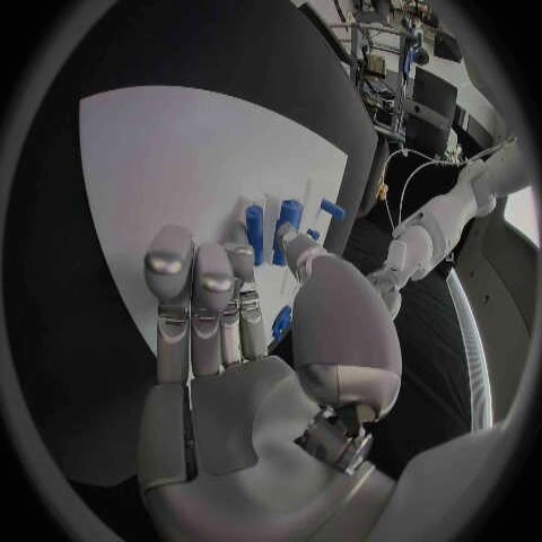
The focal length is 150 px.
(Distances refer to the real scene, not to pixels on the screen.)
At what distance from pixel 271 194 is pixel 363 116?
0.346 meters

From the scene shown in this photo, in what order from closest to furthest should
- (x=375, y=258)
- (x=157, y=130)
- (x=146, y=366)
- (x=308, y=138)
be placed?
(x=157, y=130), (x=146, y=366), (x=308, y=138), (x=375, y=258)

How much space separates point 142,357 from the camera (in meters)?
0.121

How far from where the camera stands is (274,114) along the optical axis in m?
0.116

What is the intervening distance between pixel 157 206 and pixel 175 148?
34 millimetres

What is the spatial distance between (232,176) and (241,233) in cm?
4.9

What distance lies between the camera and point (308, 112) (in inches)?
5.71

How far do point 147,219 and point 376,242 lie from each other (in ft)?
7.585

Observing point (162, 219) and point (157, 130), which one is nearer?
point (157, 130)

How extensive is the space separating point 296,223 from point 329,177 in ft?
0.484

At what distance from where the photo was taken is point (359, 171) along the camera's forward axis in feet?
1.280

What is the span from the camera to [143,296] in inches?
4.02

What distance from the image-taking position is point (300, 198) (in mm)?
203

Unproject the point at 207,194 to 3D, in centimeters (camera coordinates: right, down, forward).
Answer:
(-4.9, -4.8, 11.0)

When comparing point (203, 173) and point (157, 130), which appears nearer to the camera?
point (157, 130)

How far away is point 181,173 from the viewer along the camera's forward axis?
8.8 cm

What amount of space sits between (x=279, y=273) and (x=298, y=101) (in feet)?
0.660

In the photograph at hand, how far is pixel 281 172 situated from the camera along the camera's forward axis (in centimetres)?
15.7

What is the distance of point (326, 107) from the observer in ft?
0.534

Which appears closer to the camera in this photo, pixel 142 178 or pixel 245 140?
pixel 142 178

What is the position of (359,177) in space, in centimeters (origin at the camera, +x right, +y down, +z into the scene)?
(30.6, -24.6, 41.9)

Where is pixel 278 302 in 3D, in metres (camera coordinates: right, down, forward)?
(0.021, 0.052, 0.305)

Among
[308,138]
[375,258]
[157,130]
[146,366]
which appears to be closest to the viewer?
[157,130]
